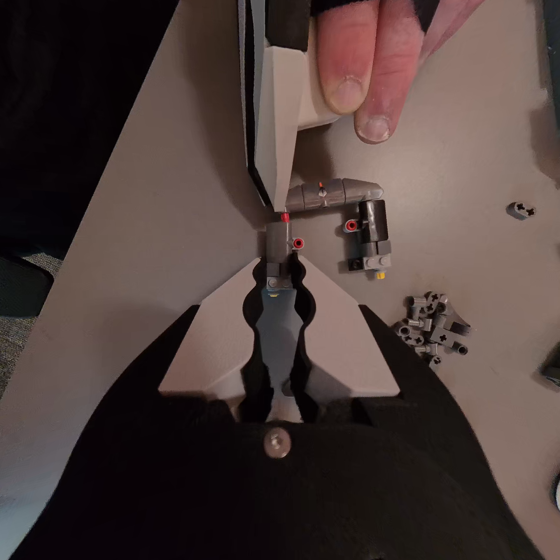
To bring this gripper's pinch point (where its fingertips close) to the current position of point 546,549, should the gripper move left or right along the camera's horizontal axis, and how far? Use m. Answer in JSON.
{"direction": "right", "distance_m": 0.207}

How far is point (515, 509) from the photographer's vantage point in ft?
0.588

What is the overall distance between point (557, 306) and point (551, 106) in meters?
0.130

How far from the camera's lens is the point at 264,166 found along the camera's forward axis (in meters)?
0.114

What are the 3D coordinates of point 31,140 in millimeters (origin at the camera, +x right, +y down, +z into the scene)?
(-168, -95, 159)

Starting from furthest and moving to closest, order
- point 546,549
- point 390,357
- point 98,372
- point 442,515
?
point 546,549, point 98,372, point 390,357, point 442,515

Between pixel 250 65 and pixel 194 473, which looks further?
pixel 250 65

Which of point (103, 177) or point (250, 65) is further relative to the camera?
point (103, 177)

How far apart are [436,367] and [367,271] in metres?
0.080

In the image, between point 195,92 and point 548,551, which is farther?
point 548,551

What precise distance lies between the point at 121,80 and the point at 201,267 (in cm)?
15.3

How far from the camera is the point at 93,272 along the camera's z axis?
155mm

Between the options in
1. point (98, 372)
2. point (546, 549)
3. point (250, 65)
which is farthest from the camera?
point (546, 549)

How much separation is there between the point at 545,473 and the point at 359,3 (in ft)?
1.020

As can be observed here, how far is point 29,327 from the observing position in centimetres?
91.8

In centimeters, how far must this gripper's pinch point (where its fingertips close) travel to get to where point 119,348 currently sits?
12.7

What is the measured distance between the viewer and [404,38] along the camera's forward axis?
8.9 centimetres

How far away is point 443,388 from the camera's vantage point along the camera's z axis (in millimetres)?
64

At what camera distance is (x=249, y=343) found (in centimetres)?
7.6

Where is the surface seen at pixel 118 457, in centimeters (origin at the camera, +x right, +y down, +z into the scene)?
(-3.4, 3.8, 5.0)

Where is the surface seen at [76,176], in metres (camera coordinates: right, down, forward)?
(-0.166, -0.085, 0.192)

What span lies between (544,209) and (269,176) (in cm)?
18.4

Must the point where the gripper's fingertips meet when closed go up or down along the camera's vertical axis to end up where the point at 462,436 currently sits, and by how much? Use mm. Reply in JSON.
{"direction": "down", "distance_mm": 51}

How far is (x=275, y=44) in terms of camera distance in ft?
0.263

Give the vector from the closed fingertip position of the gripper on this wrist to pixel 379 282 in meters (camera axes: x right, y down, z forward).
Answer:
(0.067, 0.016, 0.007)

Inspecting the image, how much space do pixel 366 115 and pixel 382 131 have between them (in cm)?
1.0

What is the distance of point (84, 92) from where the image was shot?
0.163m
